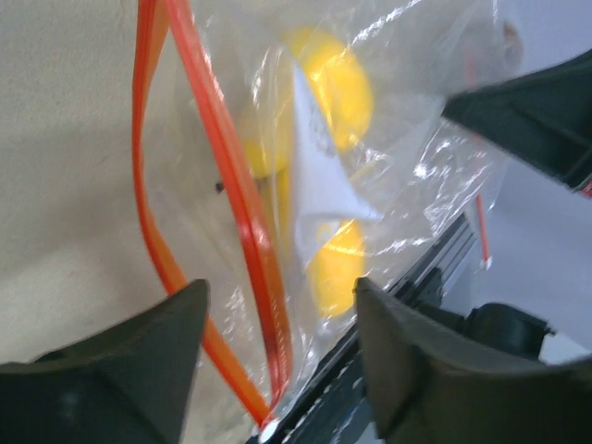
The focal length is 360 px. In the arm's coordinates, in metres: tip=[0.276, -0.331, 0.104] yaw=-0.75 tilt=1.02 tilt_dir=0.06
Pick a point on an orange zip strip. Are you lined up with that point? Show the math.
Orange zip strip: pixel (159, 254)
Going straight down, the gripper lands at: (169, 251)
Gap right in the picture ≈ -0.006 m
Gap up in the picture ≈ 0.000 m
Picture right, in the arm's axes = (cos(yaw), sin(yaw)) = (cos(-0.75), sin(-0.75)) = (0.732, -0.682)
Picture up, in the arm's axes = (-sin(yaw), cos(yaw)) = (0.682, 0.732)
Move = gap right × picture right + gap up × picture up = -0.006 × (0.732, -0.682) + 0.000 × (0.682, 0.732) = (-0.004, 0.004) m
New position = tip + move = (0.276, -0.331) + (-0.004, 0.004) = (0.272, -0.327) m
Distance to move = √((-0.004)² + 0.004²) = 0.006 m
Lined up (within 0.02 m)? 0.006 < 0.02, so yes
